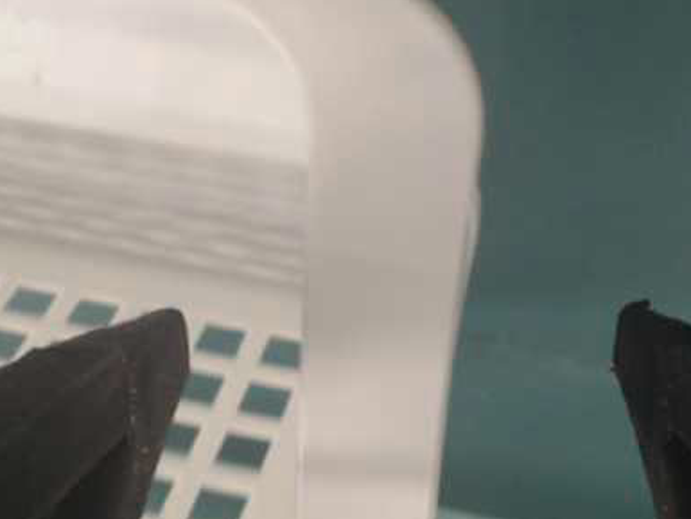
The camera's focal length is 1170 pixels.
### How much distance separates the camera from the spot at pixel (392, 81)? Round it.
It's about 10cm away.

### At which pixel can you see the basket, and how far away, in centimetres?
(367, 140), 11cm

